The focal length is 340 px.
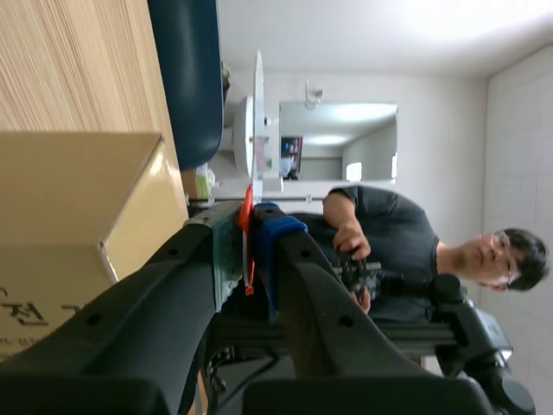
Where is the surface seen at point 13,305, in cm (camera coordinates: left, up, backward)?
(12.8, -4.8, -15.9)

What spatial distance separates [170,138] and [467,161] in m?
2.482

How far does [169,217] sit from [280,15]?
185.8 cm

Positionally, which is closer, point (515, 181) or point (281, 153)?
point (515, 181)

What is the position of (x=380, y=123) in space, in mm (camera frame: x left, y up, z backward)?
(-782, 651, -2671)

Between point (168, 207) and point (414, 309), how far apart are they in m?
0.944

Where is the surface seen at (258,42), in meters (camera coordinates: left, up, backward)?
(0.142, 1.002, -2.071)

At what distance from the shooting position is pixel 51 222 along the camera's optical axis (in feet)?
0.475

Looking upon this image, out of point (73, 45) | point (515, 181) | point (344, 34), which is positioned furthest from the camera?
point (515, 181)

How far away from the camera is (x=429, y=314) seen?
37.05 inches

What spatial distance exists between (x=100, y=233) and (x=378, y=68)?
8.389ft

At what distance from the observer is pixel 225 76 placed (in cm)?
226.9

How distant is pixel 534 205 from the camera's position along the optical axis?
2033mm

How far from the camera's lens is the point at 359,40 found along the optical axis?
6.541ft

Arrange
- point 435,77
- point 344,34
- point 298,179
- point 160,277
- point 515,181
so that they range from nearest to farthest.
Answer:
point 160,277
point 344,34
point 515,181
point 435,77
point 298,179

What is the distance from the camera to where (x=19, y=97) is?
221mm

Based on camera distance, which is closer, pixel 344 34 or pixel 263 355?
pixel 263 355

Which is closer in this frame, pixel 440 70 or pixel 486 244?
pixel 486 244

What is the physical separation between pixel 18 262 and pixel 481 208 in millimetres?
2828

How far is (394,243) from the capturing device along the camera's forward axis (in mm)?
1081

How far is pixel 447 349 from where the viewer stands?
836mm

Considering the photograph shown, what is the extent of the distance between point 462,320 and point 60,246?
3.061 feet

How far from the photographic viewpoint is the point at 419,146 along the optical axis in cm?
248.1
